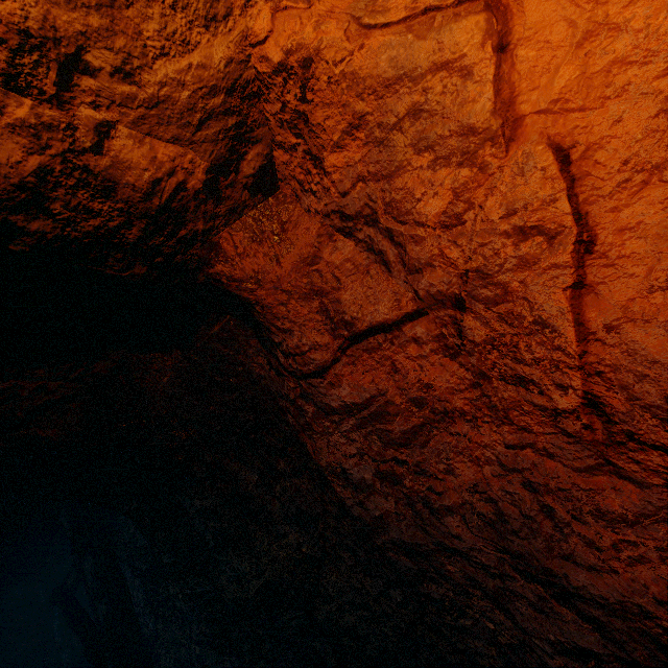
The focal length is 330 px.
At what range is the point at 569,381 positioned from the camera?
135 cm

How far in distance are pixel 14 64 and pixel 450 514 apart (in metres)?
2.83

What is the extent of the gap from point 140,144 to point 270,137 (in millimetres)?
716

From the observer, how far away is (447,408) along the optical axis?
1799 millimetres

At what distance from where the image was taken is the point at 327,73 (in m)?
1.61

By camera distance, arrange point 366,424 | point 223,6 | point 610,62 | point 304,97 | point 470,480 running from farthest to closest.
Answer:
point 366,424 → point 470,480 → point 304,97 → point 223,6 → point 610,62

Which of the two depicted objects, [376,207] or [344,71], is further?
[376,207]

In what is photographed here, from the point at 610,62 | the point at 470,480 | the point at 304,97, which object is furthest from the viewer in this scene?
the point at 470,480

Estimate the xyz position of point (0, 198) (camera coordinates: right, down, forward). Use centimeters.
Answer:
(-141, -57, 142)

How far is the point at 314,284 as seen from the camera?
7.30 feet

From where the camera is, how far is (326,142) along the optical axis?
1843mm

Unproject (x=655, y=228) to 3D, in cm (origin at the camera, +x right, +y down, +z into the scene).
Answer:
(114, -38, 119)

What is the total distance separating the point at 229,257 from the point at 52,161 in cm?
91

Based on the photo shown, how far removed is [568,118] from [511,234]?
1.44 ft

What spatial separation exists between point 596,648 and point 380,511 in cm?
116

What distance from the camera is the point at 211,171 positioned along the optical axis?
1.86 metres

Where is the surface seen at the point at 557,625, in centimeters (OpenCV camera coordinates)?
(108, 141, 161)

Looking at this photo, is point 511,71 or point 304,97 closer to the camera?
point 511,71

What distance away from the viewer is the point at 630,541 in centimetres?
131

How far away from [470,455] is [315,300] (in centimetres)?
129

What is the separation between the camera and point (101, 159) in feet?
5.09

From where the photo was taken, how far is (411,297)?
6.13 ft

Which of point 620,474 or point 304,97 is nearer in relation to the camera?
point 620,474
